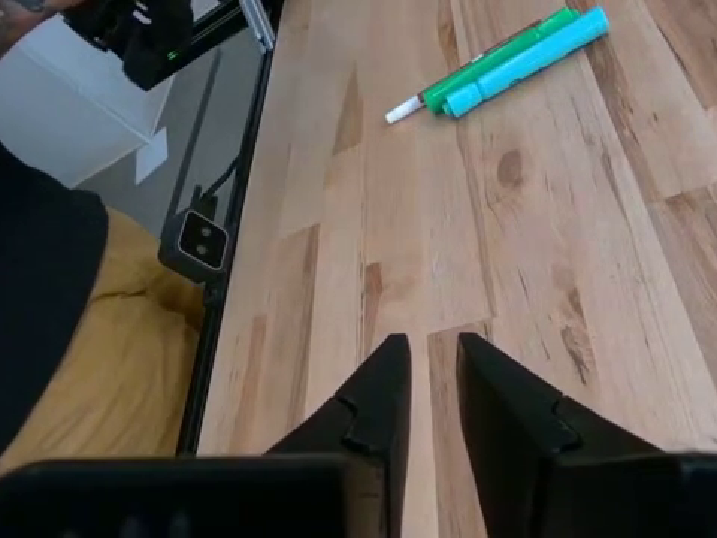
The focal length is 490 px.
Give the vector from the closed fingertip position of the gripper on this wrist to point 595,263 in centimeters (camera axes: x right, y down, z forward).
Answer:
(10.8, -2.1, 14.1)

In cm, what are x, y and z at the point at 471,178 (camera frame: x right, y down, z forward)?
(7.7, -6.2, 32.7)

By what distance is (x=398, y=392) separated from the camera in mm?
77

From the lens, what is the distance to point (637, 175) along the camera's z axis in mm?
259

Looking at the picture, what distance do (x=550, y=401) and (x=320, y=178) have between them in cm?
37.1

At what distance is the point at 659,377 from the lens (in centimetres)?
20.7

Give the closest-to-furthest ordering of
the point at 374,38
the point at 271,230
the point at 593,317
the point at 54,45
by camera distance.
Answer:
1. the point at 593,317
2. the point at 271,230
3. the point at 374,38
4. the point at 54,45

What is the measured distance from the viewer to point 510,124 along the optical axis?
330mm

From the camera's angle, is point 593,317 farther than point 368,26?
No

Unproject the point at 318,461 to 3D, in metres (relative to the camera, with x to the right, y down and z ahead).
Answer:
(-0.003, 0.014, 0.036)

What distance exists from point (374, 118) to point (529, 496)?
393 millimetres

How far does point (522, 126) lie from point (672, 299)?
0.16 metres

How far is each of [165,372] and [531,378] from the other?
36.6 centimetres

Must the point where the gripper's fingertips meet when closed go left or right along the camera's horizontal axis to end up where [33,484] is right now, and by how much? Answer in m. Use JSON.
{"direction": "left", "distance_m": 0.042}

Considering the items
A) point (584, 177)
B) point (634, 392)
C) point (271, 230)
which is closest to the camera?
point (634, 392)

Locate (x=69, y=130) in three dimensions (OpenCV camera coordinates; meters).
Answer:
(-1.733, -0.832, 3.014)

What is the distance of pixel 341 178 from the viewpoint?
1.333 ft

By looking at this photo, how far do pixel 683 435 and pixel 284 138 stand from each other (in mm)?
414

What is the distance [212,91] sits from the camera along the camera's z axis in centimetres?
298.1

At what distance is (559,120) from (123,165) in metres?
3.38

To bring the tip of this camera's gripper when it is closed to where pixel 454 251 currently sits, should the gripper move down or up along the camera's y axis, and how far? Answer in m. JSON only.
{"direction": "up", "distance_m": 0.030}

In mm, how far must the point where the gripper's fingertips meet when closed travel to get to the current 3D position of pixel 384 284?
217

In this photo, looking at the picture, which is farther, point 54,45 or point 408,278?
point 54,45

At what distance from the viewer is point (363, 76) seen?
463 millimetres

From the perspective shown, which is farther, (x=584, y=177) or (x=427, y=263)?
(x=427, y=263)

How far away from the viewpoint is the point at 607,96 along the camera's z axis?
29.5cm

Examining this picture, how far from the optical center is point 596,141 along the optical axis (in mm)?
284
